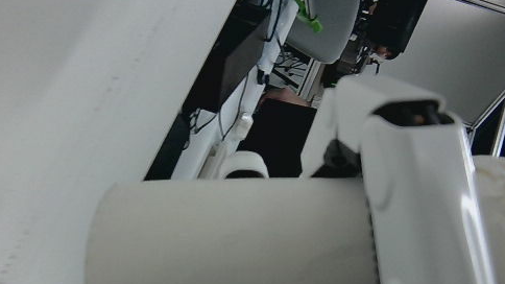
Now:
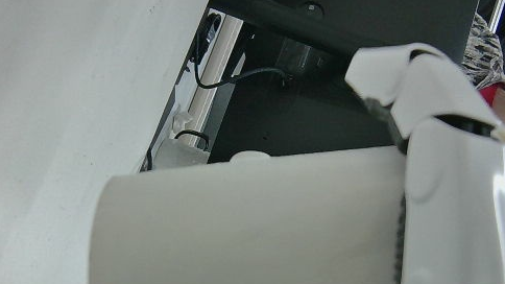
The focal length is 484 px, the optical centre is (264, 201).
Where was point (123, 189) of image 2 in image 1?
moved
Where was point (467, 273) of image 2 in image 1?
moved
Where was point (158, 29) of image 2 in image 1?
out of view
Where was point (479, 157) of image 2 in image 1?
moved
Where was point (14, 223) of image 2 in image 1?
out of view
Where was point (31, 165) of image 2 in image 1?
out of view
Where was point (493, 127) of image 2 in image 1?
on the gripper
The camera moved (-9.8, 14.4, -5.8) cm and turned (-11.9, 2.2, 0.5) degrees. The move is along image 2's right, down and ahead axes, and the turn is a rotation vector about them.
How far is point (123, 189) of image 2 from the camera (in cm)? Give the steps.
Same point in image 1: it moved, so can't triangulate
Estimated depth ≈ 12.1 cm
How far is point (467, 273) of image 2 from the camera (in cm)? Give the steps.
Same point in image 1: it moved, so can't triangulate
Estimated depth ≈ 8.6 cm
